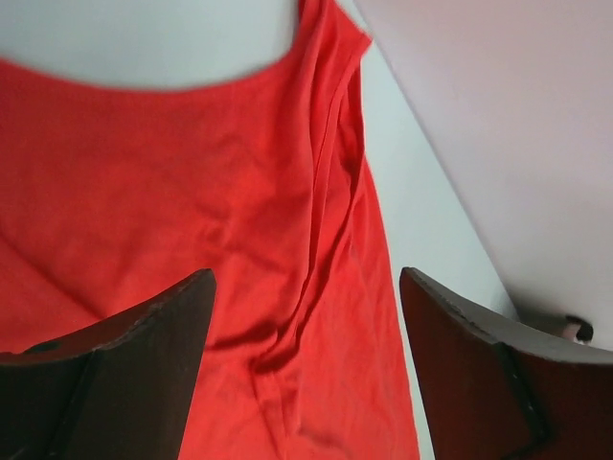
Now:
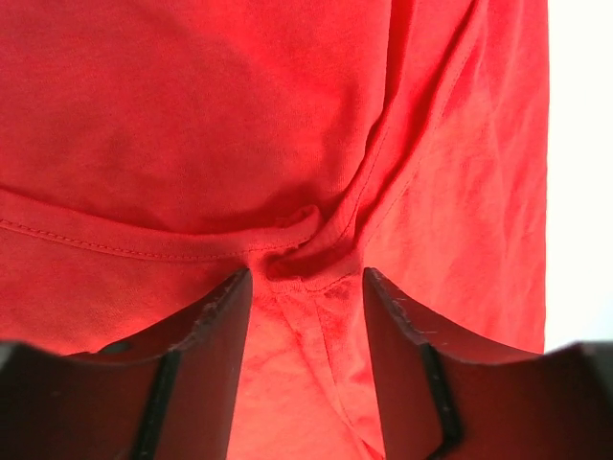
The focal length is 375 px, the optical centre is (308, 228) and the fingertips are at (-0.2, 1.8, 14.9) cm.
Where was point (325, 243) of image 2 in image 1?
[281, 347]
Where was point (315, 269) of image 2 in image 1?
[279, 364]
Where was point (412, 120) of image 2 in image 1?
[321, 273]
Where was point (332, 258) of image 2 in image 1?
[286, 355]
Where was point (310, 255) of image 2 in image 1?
[274, 355]
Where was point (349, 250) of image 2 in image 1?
[295, 350]
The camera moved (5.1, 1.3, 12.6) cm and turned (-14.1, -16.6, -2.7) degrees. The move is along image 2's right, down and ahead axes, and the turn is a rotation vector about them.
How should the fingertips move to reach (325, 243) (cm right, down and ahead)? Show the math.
In image 1: (281, 347)
Lens distortion: small
Without the rotation = (281, 347) rotated by (14.1, 16.6, 2.7) degrees = (387, 253)
Shift in x = 387 − 325 = 62 px
Pixels from centre = 387 − 308 = 79 px
Depth = (focal length × move right − pixels from centre × move ahead) / shift = (375 × 5.1 − 79 × 12.6) / 62 = (1912.5 − 995.4) / 62 = 917.1 / 62 = 14.8 cm
Right of the camera = (x − centre x) × depth / focal length = (325 − 308) × 14.8 / 375 = 0.7 cm
Down from the camera = (y − centre y) × depth / focal length = (243 − 228) × 14.8 / 375 = 0.6 cm
From the fingertips = (right, down, depth) − fingertips = (0.7, 0.6, 14.8) − (-0.2, 1.8, 14.9) = (0.9, -1.2, -0.1) cm
Would the fingertips close on that exact spot? maybe
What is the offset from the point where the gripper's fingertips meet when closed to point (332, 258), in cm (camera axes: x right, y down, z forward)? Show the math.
In image 1: (286, 355)
Lens distortion: small
Without the rotation = (286, 355) rotated by (14.1, 16.6, 2.7) degrees = (391, 261)
Shift in x = 391 − 332 = 59 px
Pixels from centre = 391 − 308 = 83 px
Depth = (focal length × move right − pixels from centre × move ahead) / shift = (375 × 5.1 − 83 × 12.6) / 59 = (1912.5 − 1045.8) / 59 = 866.7 / 59 = 14.7 cm
Right of the camera = (x − centre x) × depth / focal length = (332 − 308) × 14.7 / 375 = 0.9 cm
Down from the camera = (y − centre y) × depth / focal length = (258 − 228) × 14.7 / 375 = 1.2 cm
From the fingertips = (right, down, depth) − fingertips = (0.9, 1.2, 14.7) − (-0.2, 1.8, 14.9) = (1.1, -0.6, -0.2) cm
Would the fingertips close on that exact spot? yes
